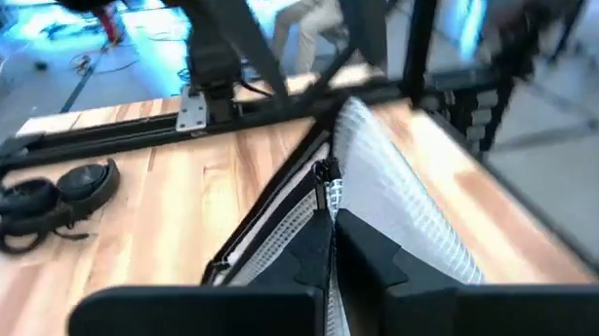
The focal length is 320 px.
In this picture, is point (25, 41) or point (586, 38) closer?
point (586, 38)

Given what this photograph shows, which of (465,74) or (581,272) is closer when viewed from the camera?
(581,272)

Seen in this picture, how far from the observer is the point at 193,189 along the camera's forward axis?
1.545 ft

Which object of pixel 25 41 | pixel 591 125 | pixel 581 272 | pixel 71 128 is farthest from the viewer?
pixel 25 41

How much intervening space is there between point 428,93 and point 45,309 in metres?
0.669

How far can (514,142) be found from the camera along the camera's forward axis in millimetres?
1949

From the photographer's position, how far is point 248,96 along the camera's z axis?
636mm

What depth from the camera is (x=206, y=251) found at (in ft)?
1.262

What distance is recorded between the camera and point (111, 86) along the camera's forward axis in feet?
9.444

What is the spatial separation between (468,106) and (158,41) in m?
3.858

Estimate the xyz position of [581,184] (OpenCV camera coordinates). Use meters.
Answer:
(1.513, 0.089, 1.642)

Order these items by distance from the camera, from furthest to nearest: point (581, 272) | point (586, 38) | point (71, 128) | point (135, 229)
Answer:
point (586, 38)
point (71, 128)
point (135, 229)
point (581, 272)

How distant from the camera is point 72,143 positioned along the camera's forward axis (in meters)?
0.564

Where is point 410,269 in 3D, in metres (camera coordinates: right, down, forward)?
(0.023, 0.021, 0.064)

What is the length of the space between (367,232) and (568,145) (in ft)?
8.008

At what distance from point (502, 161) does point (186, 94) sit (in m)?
1.857

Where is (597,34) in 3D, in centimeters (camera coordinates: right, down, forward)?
(280.1, -125.6, 290.3)

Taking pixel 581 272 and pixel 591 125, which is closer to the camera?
pixel 581 272

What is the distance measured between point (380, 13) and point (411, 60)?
0.519m

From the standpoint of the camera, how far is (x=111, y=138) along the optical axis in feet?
1.852

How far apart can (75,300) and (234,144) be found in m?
0.309

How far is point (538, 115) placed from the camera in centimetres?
216.1

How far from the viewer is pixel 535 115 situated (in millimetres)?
2163
